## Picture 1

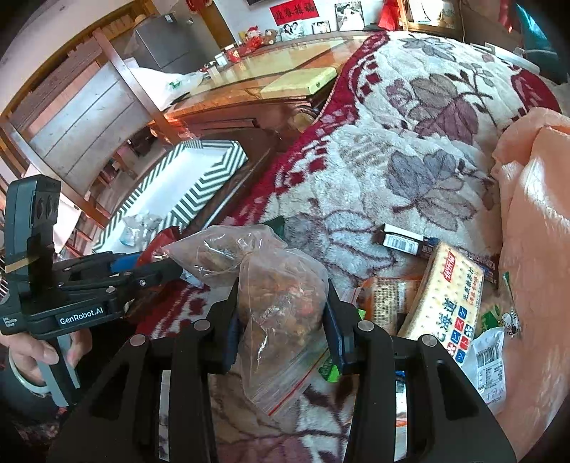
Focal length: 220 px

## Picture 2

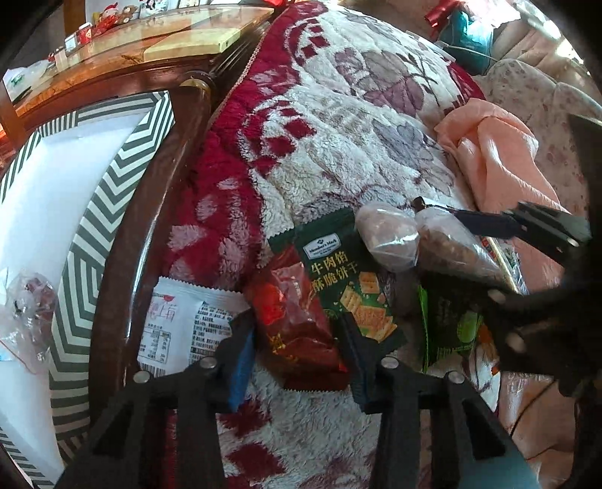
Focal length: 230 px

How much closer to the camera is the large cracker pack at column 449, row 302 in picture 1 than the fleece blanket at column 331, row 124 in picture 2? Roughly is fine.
9 centimetres
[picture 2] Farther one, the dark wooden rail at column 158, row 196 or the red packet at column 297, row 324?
The dark wooden rail
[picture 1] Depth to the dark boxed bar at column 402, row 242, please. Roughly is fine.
18 centimetres
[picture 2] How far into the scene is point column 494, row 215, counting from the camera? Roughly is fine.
12 centimetres
